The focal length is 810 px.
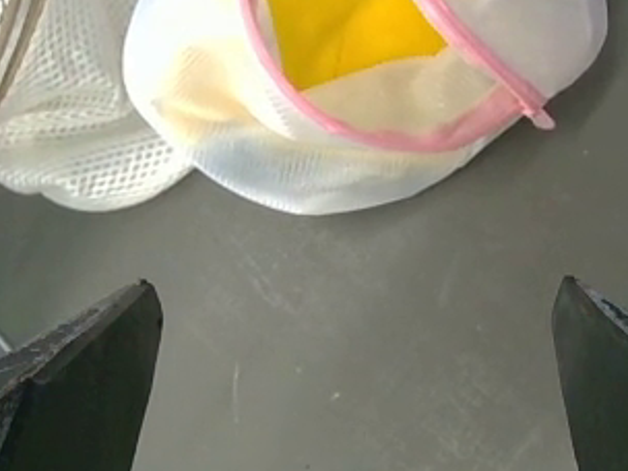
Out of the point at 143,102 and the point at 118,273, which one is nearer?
the point at 143,102

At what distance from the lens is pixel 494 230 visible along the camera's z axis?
1.145 feet

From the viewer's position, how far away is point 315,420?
14.62 inches

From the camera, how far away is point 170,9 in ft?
0.95

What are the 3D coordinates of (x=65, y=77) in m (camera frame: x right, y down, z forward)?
(-0.118, -0.075, 0.390)

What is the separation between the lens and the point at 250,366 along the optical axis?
388 millimetres

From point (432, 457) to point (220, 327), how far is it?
4.69 inches

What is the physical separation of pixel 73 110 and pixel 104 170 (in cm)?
3.3

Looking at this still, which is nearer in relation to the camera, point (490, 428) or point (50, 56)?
point (490, 428)

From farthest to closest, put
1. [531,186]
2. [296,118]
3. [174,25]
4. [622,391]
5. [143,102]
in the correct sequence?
[531,186] > [143,102] > [174,25] > [296,118] > [622,391]

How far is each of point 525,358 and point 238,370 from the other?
135mm

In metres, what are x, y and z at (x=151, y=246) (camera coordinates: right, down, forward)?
(-0.082, 0.005, 0.419)

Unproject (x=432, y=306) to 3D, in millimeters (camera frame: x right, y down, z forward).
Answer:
(53, 31, 356)

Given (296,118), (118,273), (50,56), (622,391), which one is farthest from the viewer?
(118,273)

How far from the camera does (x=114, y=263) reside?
1.401 ft

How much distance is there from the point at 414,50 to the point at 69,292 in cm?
24.6

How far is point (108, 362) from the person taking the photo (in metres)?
0.12

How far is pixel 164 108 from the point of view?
0.32 meters

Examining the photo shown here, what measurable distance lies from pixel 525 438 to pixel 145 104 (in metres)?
0.20

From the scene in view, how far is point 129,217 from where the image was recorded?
427 mm

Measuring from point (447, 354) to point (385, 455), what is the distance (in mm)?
52

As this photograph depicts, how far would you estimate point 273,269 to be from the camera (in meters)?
0.39
